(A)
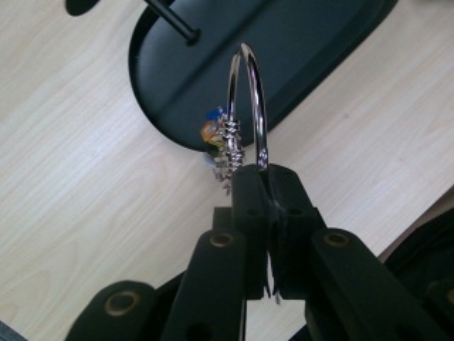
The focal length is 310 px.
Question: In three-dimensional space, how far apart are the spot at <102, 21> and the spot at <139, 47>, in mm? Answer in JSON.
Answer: {"estimate_mm": 40}

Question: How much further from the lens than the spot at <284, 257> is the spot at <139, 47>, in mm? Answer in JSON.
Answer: {"estimate_mm": 211}

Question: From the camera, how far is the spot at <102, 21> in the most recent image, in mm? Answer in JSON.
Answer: {"estimate_mm": 287}

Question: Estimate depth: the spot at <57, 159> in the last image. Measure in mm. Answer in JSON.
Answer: {"estimate_mm": 302}

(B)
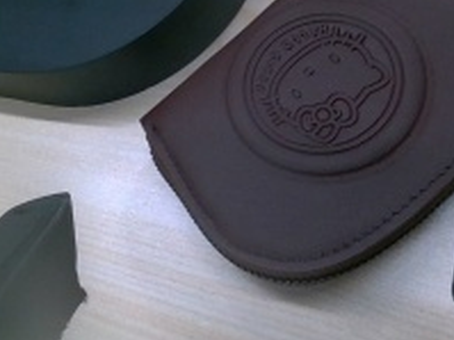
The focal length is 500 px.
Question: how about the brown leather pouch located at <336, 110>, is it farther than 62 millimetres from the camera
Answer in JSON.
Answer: {"estimate": true}

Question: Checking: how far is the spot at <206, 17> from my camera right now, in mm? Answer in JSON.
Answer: {"estimate_mm": 187}

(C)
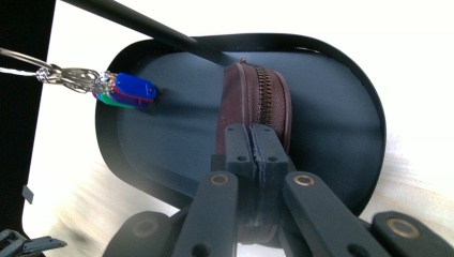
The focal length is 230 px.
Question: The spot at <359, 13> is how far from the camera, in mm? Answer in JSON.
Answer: {"estimate_mm": 165}

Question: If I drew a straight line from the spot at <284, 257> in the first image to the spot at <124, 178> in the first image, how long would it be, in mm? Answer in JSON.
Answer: {"estimate_mm": 259}

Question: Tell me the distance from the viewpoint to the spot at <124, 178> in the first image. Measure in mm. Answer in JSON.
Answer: {"estimate_mm": 311}

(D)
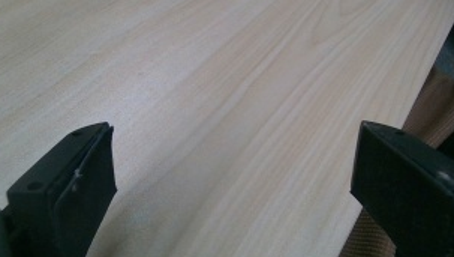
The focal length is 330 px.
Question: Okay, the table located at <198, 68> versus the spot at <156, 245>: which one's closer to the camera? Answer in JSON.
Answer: {"estimate": "spot at <156, 245>"}

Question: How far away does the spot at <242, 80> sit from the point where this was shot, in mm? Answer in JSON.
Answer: {"estimate_mm": 175}

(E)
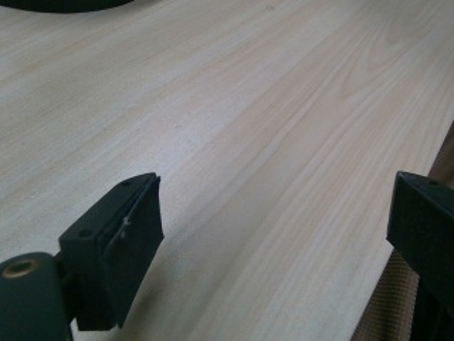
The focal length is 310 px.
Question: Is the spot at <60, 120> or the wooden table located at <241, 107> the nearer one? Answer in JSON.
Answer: {"estimate": "spot at <60, 120>"}

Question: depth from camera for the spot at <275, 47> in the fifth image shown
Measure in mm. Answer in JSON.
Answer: {"estimate_mm": 198}

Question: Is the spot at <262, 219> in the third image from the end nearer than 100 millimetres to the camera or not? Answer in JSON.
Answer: {"estimate": true}

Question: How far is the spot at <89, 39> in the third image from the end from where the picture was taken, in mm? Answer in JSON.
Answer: {"estimate_mm": 360}

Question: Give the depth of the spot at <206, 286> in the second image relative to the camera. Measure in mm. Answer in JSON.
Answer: {"estimate_mm": 169}

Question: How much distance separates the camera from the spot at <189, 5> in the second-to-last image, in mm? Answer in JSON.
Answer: {"estimate_mm": 184}

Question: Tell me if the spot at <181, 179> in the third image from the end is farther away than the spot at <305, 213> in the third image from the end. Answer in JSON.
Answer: {"estimate": true}

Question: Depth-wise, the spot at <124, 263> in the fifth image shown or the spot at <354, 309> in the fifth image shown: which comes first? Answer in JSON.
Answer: {"estimate": "spot at <124, 263> in the fifth image shown"}

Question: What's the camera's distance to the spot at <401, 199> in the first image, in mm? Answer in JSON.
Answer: {"estimate_mm": 346}

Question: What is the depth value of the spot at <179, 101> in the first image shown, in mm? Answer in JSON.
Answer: {"estimate_mm": 304}

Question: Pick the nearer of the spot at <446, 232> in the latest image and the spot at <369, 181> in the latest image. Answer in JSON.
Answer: {"estimate": "spot at <446, 232> in the latest image"}

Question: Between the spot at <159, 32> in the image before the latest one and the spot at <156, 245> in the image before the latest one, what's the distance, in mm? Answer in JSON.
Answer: {"estimate_mm": 106}

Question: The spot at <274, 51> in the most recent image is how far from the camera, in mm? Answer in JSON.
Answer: {"estimate_mm": 196}

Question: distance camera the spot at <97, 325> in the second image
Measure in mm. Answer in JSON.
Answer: {"estimate_mm": 176}

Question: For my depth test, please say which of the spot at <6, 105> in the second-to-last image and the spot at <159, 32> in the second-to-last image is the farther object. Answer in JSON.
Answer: {"estimate": "spot at <159, 32> in the second-to-last image"}

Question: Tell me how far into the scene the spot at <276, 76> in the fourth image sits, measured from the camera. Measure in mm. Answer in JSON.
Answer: {"estimate_mm": 184}

